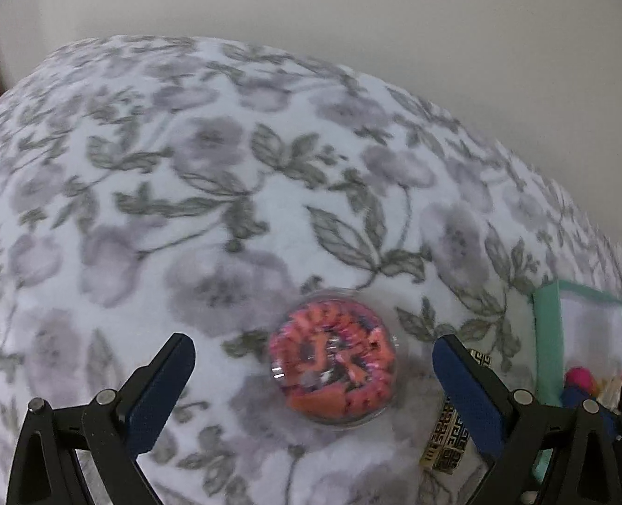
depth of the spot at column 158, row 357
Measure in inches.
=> 3.3
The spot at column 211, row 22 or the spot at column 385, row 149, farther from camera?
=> spot at column 211, row 22
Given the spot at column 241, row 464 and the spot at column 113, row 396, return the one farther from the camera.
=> spot at column 241, row 464
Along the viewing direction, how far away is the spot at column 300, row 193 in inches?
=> 7.6
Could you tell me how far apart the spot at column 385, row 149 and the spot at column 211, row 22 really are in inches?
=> 12.3
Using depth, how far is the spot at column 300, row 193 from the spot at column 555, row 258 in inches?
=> 10.8
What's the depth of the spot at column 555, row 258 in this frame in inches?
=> 8.7
